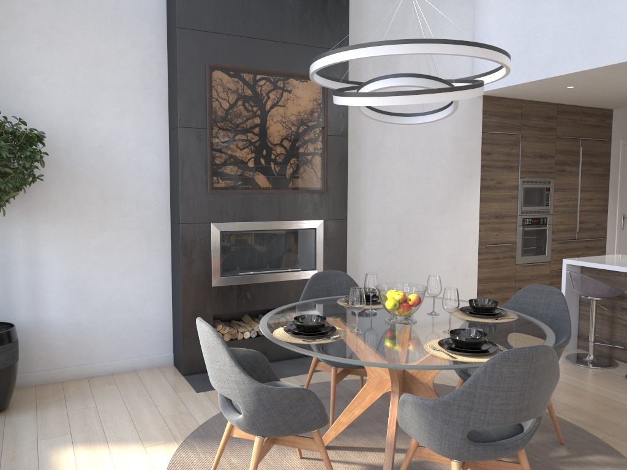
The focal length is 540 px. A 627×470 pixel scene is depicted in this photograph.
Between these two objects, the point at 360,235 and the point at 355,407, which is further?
the point at 360,235

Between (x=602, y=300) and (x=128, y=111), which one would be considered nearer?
(x=128, y=111)

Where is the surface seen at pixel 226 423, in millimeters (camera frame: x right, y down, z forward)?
(-547, 1181, 3405)

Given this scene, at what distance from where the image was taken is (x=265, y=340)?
458 centimetres

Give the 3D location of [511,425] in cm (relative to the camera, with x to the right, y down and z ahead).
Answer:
(84, 81, 230)

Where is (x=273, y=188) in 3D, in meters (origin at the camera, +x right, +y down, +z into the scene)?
(-0.33, -0.38, 4.49)

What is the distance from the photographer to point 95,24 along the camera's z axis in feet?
13.4

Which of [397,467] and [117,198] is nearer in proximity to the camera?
[397,467]

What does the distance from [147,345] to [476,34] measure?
4525 mm

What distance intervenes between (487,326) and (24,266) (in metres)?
3.25

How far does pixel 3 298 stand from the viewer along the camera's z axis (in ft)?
12.9

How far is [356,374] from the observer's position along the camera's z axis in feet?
11.8

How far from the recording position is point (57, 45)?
156 inches

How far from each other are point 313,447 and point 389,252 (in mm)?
3157

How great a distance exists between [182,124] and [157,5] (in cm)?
101

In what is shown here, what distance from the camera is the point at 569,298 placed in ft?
16.2

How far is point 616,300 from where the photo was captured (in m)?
4.69

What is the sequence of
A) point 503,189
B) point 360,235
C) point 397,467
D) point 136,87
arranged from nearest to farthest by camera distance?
point 397,467, point 136,87, point 360,235, point 503,189

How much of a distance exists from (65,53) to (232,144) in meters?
1.37

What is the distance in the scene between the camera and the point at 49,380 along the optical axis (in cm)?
411

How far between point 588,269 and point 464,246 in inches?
52.8

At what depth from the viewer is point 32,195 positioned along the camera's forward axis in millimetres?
3978

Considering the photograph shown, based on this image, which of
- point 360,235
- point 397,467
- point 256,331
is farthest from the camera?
point 360,235
